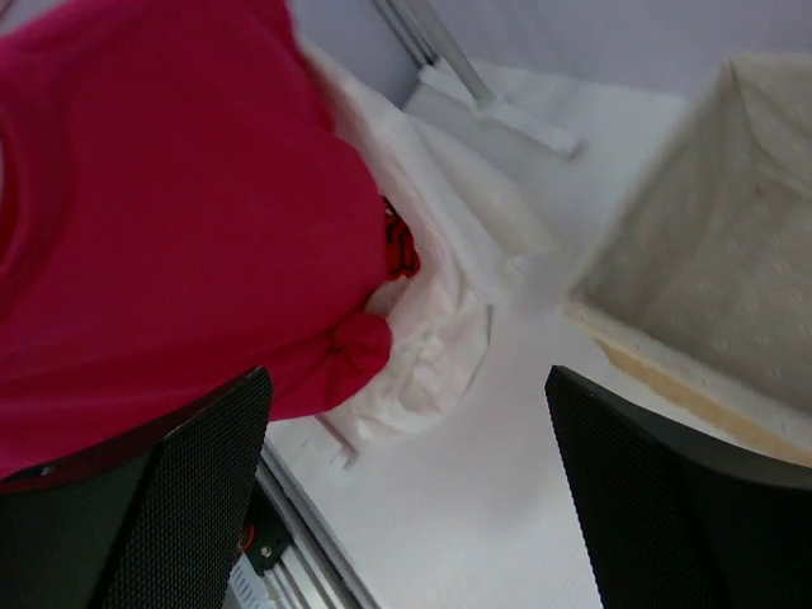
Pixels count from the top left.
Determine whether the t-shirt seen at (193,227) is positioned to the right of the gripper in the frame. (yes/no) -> No.
